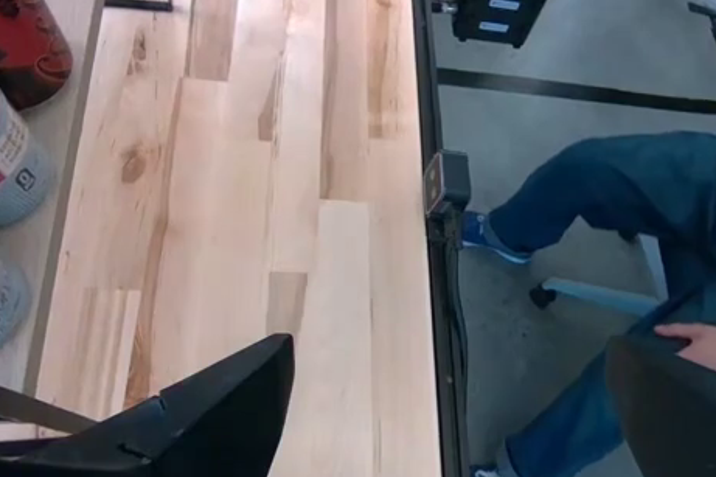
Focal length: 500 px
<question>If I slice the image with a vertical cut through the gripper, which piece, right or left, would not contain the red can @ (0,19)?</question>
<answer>right</answer>
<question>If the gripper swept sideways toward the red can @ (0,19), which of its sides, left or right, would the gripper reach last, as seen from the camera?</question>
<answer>left</answer>
